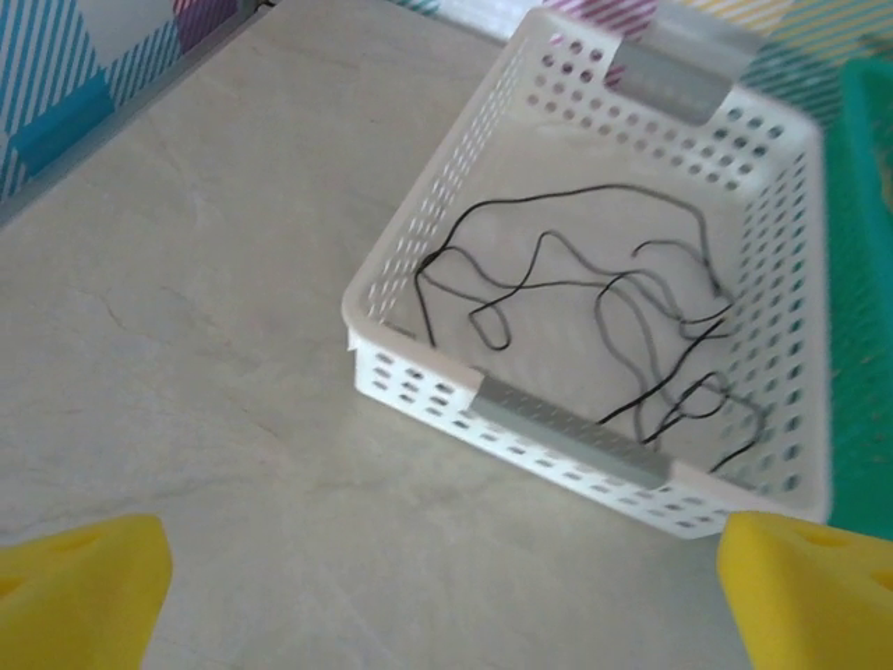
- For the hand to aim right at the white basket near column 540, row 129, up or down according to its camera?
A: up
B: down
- A
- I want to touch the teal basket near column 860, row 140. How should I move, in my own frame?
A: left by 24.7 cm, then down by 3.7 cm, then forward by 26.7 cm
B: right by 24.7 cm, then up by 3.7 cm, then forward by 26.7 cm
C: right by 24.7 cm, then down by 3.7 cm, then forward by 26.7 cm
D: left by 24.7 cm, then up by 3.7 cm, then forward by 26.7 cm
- B
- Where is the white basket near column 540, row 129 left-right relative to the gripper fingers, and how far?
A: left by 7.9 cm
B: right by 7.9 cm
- B
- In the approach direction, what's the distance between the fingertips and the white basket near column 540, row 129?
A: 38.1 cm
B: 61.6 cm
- A
